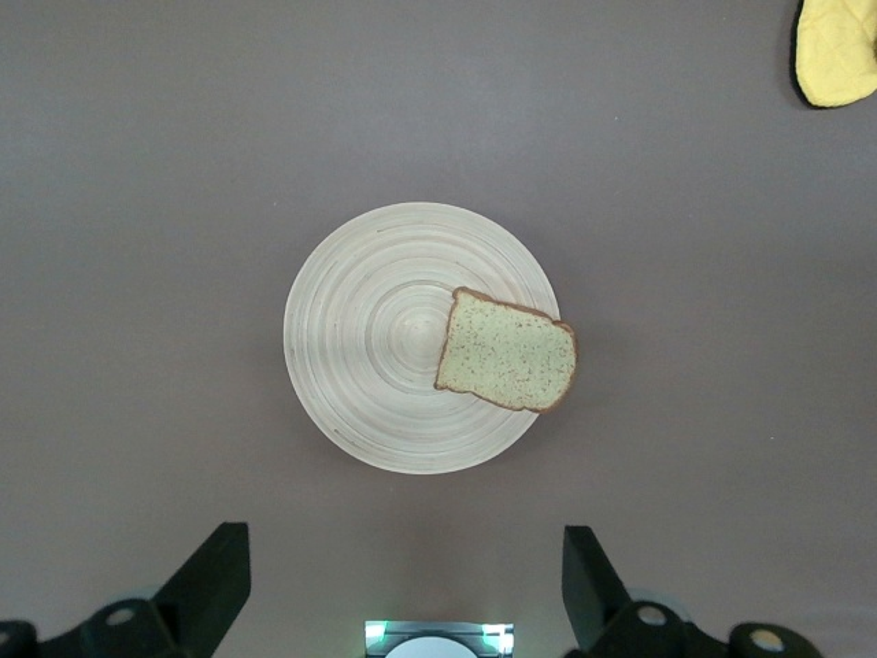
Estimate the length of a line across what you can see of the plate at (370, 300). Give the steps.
True size ≈ 30.0 cm
Edge pixels: (387, 469), (445, 204)
Apparent size = sqrt((445 - 387)^2 + (469 - 204)^2) = 271 px
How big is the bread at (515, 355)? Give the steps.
True size ≈ 13.9 cm
Edge pixels: (447, 337), (575, 372)
Apparent size = sqrt((575 - 447)^2 + (372 - 337)^2) = 133 px
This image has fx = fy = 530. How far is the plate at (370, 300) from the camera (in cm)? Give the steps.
Depth = focal length * true size / apparent size = 530 * 30.0 / 271 = 58.7 cm
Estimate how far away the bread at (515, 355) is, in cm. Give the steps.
Depth = focal length * true size / apparent size = 530 * 13.9 / 133 = 55.4 cm
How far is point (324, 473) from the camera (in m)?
0.65
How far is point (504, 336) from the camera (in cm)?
55.6
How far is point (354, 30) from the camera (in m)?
0.53
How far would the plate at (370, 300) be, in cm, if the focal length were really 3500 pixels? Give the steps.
Depth = focal length * true size / apparent size = 3500 * 30.0 / 271 = 387.5 cm
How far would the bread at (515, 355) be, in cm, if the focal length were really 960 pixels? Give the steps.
Depth = focal length * true size / apparent size = 960 * 13.9 / 133 = 100.3 cm
